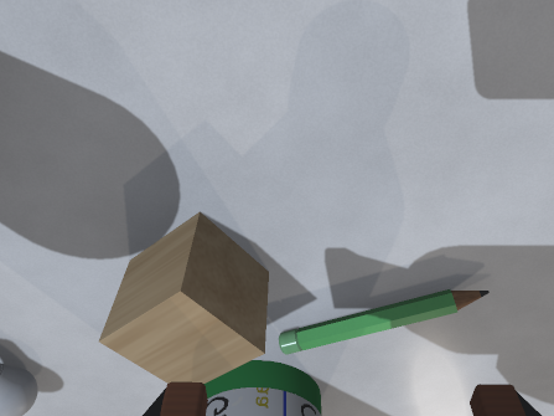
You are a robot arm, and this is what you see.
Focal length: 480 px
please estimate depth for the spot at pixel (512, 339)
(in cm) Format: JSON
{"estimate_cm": 22.1}
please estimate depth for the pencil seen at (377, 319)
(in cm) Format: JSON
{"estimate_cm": 20.3}
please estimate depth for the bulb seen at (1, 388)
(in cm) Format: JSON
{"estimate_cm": 22.3}
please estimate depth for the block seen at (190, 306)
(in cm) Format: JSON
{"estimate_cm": 15.2}
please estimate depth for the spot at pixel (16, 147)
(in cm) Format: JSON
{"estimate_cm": 16.5}
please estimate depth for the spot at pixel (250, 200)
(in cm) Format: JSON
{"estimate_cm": 17.6}
